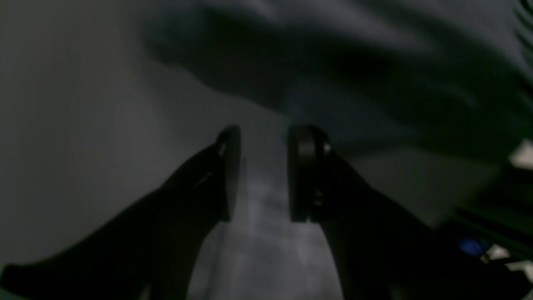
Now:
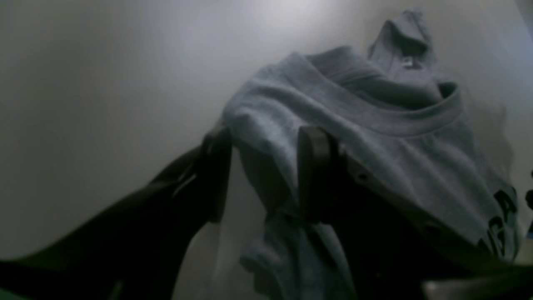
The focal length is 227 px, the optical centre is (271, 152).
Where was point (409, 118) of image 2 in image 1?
out of view
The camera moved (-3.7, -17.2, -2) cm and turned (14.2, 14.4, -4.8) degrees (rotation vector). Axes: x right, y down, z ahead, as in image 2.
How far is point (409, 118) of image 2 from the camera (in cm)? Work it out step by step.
Match in image 1: out of view, so can't triangulate
Depth ≈ 17.1 cm
